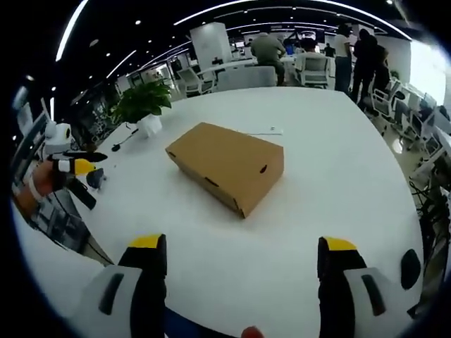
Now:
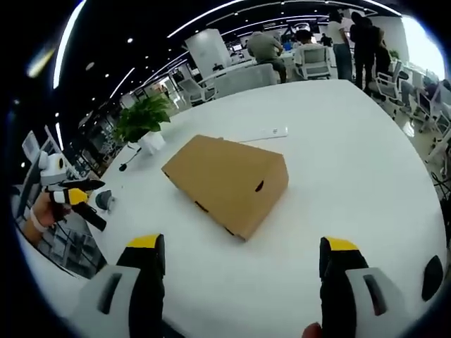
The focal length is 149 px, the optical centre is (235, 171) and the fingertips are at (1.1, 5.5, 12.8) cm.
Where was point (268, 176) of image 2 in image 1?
[270, 162]
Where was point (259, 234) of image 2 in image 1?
[257, 213]
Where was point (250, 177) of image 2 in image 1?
[254, 161]
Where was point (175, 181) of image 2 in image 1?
[182, 160]
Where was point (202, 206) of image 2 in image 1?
[211, 182]
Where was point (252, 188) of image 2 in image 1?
[257, 169]
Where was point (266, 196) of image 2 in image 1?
[266, 179]
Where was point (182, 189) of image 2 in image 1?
[189, 168]
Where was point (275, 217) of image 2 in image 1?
[272, 200]
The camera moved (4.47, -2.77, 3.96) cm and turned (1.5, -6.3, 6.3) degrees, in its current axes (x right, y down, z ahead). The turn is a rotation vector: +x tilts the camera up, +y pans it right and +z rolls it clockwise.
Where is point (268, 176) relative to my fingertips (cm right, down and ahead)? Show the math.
In image 1: (270, 162)
Lens distortion: small
With the camera's turn undone = (270, 162) rotated by (-1.5, 6.3, -6.3) degrees = (287, 161)
Parallax in x = 287 − 268 = 19 px
Pixels from centre = 287 − 235 = 52 px
Depth = (focal length × move right − pixels from centre × move ahead) ÷ parallax = (149 × 4.47 − 52 × 3.96) ÷ 19 = (666.03 − 205.92) ÷ 19 = 460.11 ÷ 19 = 24.2 cm
Right of the camera ≈ 5.5 cm
Down from the camera ≈ 0.9 cm
From the fingertips = (right, down, depth) − fingertips = (5.5, 0.9, 24.2) − (1.1, 5.5, 12.8) = (4.4, -4.6, 11.4) cm
Between the fingers? no
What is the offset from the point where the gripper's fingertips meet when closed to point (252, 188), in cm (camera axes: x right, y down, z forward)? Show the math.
In image 1: (257, 169)
Lens distortion: small
With the camera's turn undone = (257, 169) rotated by (-1.5, 6.3, -6.3) degrees = (274, 170)
Parallax in x = 274 − 252 = 22 px
Pixels from centre = 274 − 235 = 39 px
Depth = (focal length × move right − pixels from centre × move ahead) ÷ parallax = (149 × 4.47 − 39 × 3.96) ÷ 22 = (666.03 − 154.44) ÷ 22 = 511.59 ÷ 22 = 23.3 cm
Right of the camera = (x − centre x) × depth ÷ focal length = (252 − 235) × 23.3 ÷ 149 = 2.7 cm
Down from the camera = (y − centre y) × depth ÷ focal length = (188 − 171) × 23.3 ÷ 149 = 2.7 cm
From the fingertips = (right, down, depth) − fingertips = (2.7, 2.7, 23.3) − (1.1, 5.5, 12.8) = (1.6, -2.8, 10.5) cm
Between the fingers? no
